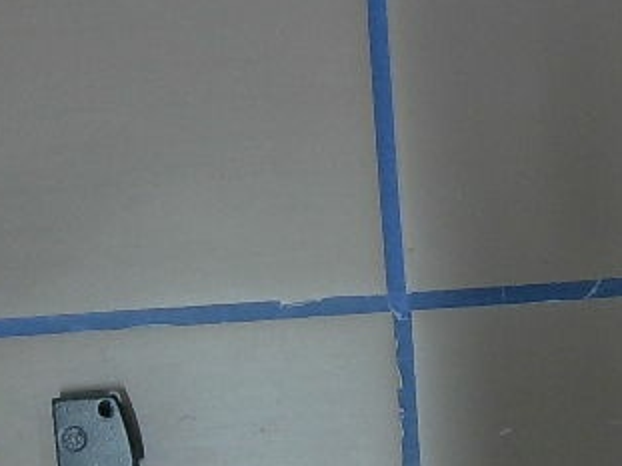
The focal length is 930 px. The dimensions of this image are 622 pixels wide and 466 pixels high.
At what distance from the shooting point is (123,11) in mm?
502

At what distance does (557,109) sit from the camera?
0.477m

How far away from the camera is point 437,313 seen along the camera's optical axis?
48.9cm

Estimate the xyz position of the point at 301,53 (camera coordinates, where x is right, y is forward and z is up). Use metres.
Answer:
(-0.005, 0.492, 0.093)

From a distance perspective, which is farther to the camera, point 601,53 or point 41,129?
point 41,129

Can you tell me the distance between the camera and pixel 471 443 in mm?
490

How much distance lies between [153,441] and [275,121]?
18.4 cm

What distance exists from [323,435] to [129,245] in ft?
0.474

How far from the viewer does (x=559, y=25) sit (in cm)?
47.5

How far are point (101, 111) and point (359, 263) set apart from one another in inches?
6.14

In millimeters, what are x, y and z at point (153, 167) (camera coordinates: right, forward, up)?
(-82, 504, 34)

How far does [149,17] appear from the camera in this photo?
1.641 feet

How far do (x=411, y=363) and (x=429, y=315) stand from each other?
1.09 inches

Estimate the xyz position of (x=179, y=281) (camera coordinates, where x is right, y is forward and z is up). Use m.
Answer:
(-0.069, 0.505, -0.026)

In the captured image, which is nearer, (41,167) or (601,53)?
(601,53)

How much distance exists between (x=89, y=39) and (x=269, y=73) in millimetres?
94

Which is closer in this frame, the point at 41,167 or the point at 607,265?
the point at 607,265

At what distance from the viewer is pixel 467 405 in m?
0.489

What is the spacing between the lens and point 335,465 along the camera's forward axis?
49.9cm

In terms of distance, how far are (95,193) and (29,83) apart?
66mm

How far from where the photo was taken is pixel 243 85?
0.496 metres
